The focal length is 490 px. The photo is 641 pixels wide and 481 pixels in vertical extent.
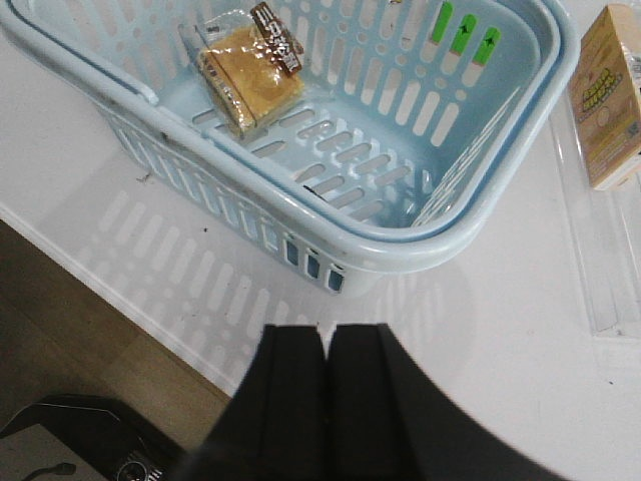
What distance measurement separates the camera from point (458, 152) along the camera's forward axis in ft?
1.380

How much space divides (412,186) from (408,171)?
0.016 m

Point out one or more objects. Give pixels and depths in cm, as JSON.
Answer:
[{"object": "bread", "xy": [250, 74], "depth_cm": 42.5}]

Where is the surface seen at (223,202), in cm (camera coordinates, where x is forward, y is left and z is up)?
(37.3, 7.1, 2.0)

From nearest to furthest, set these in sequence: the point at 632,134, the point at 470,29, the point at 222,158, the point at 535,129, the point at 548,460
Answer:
the point at 222,158, the point at 535,129, the point at 470,29, the point at 548,460, the point at 632,134

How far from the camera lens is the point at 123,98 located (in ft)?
0.839

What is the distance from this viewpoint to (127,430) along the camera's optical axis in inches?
42.41

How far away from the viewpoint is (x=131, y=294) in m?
0.402

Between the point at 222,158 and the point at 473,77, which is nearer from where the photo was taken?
the point at 222,158

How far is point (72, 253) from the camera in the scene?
16.21 inches

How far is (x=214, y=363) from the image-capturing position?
15.16 inches

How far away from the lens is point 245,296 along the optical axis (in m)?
0.408

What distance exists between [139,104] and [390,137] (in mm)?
272

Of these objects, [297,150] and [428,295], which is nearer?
[428,295]

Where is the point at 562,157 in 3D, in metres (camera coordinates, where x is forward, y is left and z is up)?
(0.491, -0.242, 0.070)

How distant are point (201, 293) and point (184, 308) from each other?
1.8 cm

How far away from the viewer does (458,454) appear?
0.070 meters

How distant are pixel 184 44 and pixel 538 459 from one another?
1.478ft
